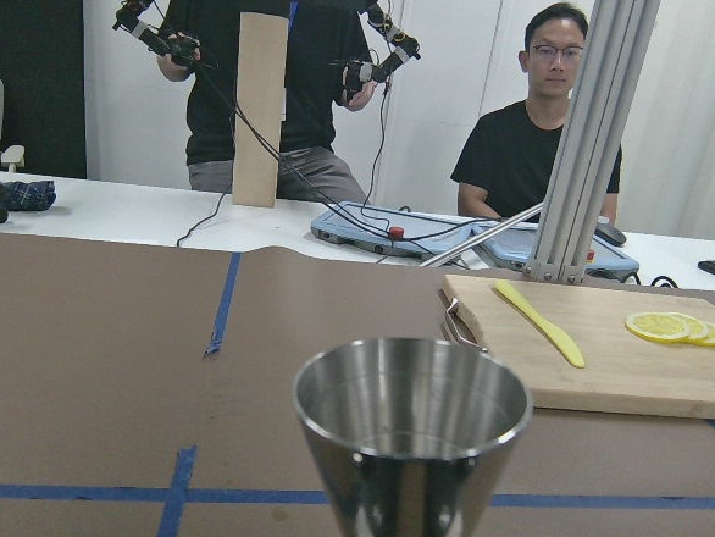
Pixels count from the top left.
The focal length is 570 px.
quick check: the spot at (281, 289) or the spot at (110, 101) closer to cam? the spot at (281, 289)
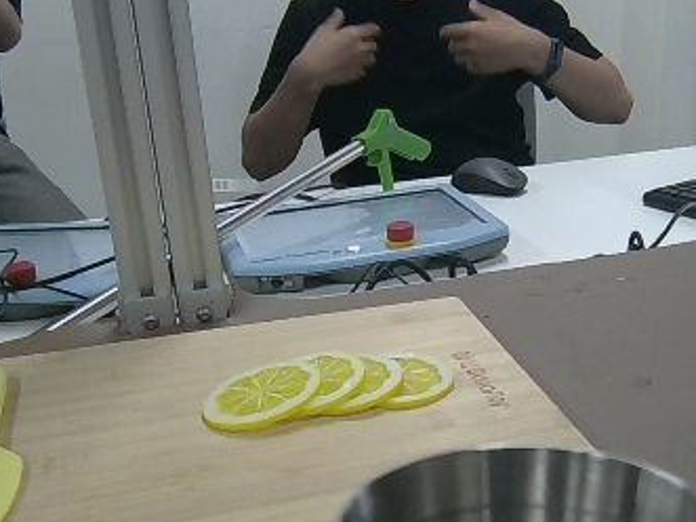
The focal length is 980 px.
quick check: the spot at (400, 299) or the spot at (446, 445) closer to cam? the spot at (446, 445)
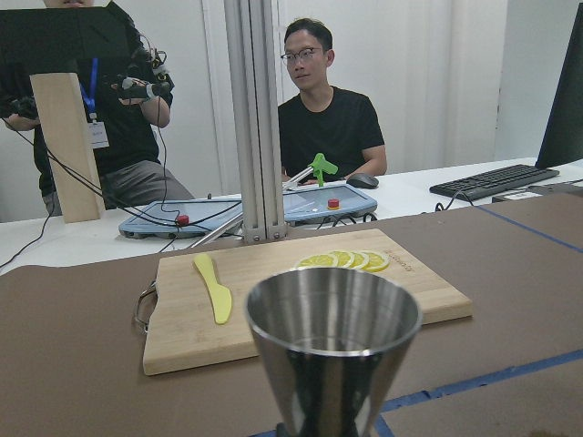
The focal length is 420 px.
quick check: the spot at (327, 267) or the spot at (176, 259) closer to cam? the spot at (327, 267)
